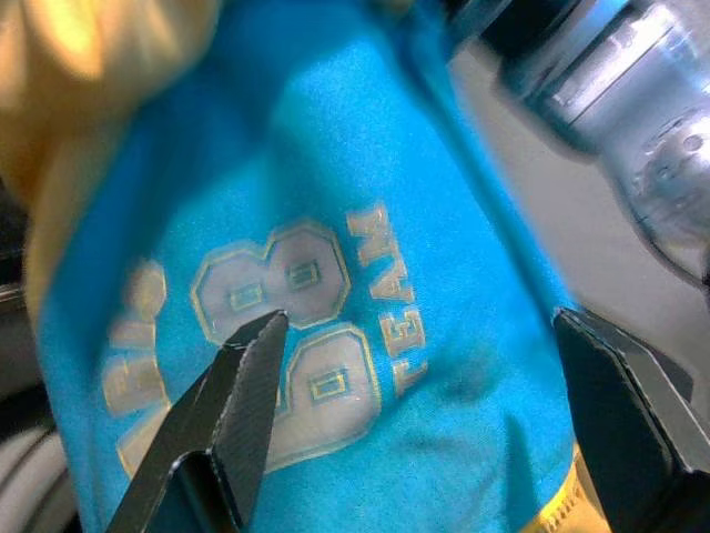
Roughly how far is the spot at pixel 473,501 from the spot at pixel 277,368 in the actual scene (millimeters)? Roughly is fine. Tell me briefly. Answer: I'd say 70 mm.
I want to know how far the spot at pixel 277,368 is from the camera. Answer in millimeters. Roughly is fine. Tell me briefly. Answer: 105 mm or so.
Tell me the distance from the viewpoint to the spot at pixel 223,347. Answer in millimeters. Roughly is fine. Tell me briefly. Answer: Depth: 90 mm.
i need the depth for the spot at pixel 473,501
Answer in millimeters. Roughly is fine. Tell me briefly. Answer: 127 mm.
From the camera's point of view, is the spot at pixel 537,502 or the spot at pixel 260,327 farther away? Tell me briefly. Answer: That's the spot at pixel 537,502.
